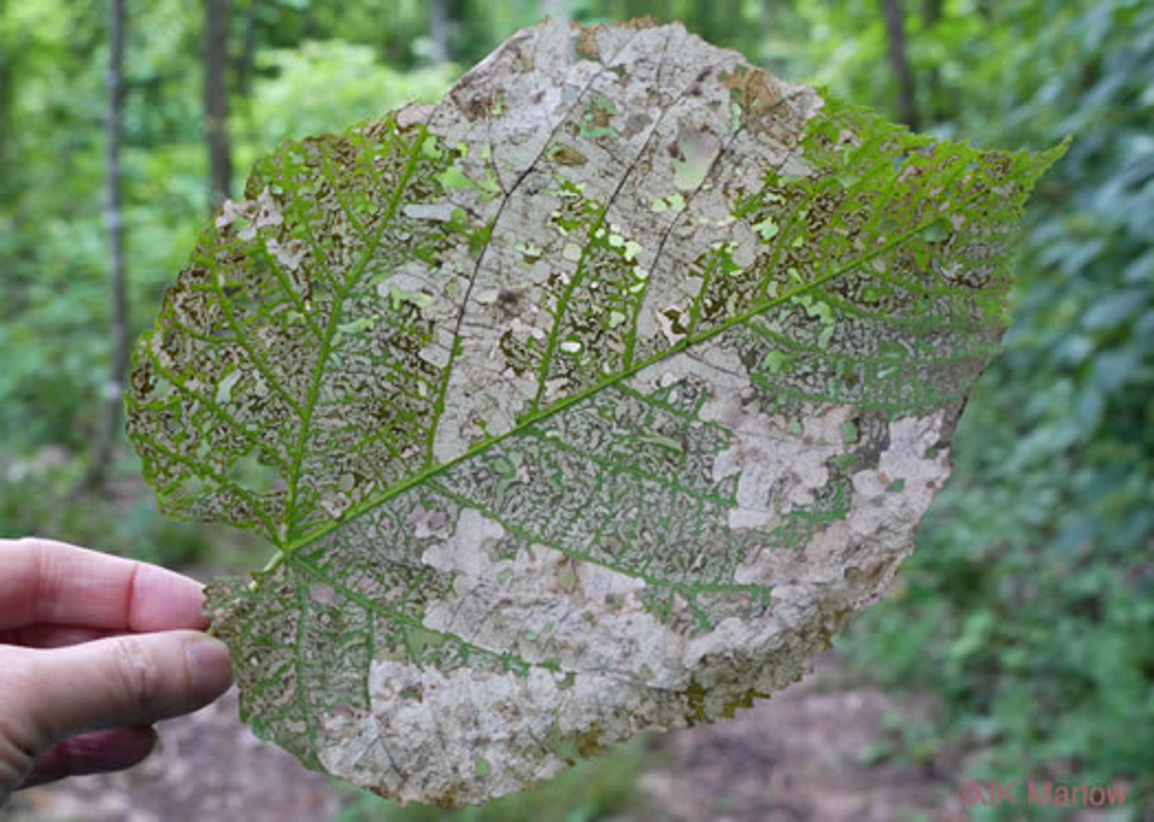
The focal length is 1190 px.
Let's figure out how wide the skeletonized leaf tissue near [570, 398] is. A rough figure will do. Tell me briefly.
Around 7 in across.
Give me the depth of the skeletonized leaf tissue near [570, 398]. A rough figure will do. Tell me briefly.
12 in from the camera.
